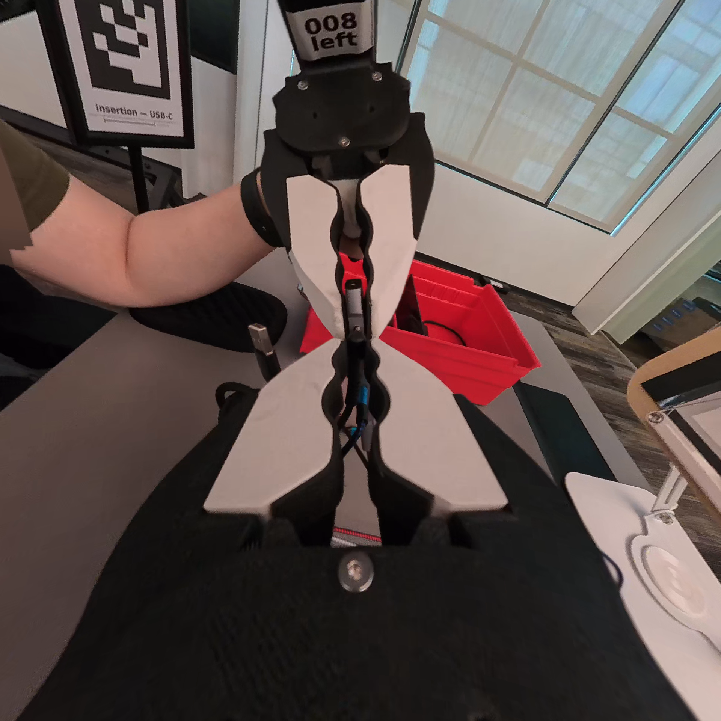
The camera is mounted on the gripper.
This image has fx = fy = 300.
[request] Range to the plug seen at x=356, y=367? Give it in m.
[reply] 0.141 metres
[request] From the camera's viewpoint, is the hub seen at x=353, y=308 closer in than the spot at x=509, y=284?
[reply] yes
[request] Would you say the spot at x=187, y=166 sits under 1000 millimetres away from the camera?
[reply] no
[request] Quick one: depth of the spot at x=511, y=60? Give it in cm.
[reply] 208.3 centimetres
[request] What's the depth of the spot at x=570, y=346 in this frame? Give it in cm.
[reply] 254.5 centimetres
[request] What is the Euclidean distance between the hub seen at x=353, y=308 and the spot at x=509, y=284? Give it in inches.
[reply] 132.4 inches
